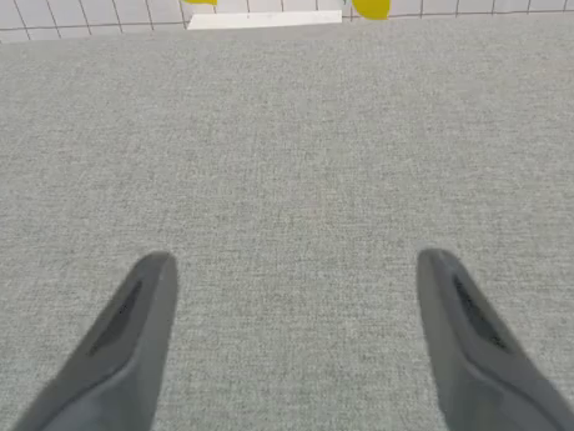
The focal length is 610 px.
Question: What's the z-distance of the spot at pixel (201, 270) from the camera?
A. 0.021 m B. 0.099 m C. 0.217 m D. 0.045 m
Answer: C

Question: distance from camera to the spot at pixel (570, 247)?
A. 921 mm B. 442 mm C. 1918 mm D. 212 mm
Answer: D

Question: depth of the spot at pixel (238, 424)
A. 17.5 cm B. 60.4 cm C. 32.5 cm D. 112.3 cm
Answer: A

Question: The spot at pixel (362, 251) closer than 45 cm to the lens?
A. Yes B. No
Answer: A

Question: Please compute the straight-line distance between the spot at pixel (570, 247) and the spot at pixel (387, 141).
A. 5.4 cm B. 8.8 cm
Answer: B

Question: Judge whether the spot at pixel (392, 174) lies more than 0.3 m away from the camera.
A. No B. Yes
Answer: A

